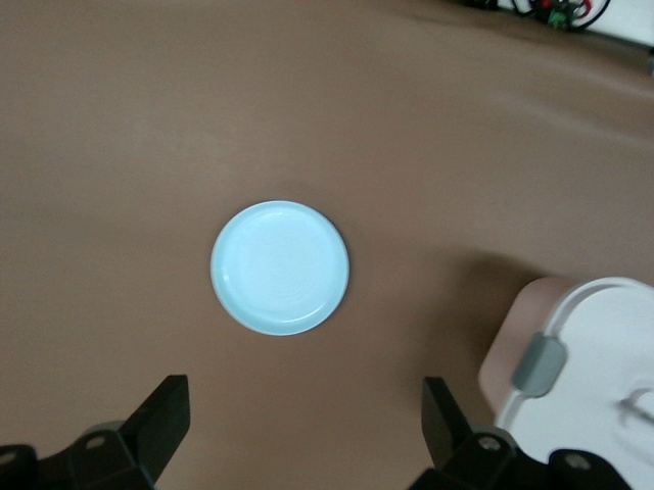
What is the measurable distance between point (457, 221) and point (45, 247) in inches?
23.05

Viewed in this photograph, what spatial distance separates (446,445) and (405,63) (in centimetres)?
51.1

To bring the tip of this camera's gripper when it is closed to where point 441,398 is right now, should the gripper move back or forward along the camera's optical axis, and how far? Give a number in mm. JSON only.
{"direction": "back", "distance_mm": 33}

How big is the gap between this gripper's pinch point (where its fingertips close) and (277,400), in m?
0.45

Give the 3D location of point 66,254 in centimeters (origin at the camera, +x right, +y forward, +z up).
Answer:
(-37.8, 56.4, -0.8)

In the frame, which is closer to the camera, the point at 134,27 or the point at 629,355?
the point at 629,355

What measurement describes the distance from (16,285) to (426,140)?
620 mm

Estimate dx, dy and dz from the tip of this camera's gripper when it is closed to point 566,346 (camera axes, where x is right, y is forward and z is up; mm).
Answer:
(252, 238, -37)

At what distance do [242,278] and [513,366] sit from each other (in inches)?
14.23

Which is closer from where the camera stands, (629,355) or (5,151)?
(629,355)

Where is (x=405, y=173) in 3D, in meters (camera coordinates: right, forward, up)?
(0.102, 0.540, 0.104)

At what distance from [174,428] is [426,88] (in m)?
0.51

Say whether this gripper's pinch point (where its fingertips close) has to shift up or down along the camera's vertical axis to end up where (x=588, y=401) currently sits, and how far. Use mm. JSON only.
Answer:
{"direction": "down", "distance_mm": 97}

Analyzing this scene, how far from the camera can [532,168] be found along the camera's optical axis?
534mm

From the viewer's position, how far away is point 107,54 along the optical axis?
532mm

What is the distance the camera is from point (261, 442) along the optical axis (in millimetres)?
589

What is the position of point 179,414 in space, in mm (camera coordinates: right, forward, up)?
(-55, 142, -60)

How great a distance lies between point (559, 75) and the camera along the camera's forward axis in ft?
1.70

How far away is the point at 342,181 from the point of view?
543 millimetres

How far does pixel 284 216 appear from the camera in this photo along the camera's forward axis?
1.779 feet

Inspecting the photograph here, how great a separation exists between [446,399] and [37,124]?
647 mm

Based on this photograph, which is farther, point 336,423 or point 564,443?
point 336,423

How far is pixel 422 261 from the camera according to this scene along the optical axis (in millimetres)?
553

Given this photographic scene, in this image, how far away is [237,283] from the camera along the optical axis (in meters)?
0.56

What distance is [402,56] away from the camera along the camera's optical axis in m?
0.52
